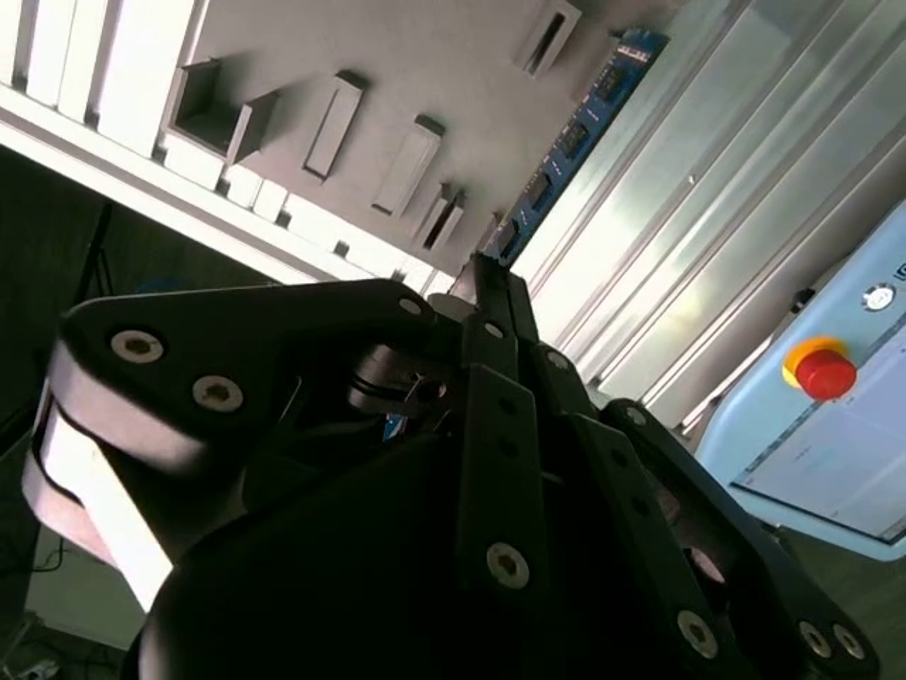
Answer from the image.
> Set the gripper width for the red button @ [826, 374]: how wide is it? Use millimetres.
Approximately 28 millimetres.
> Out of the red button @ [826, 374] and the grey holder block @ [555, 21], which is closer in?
The grey holder block.
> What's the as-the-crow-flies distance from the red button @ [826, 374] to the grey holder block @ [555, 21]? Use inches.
Approximately 9.5 inches.
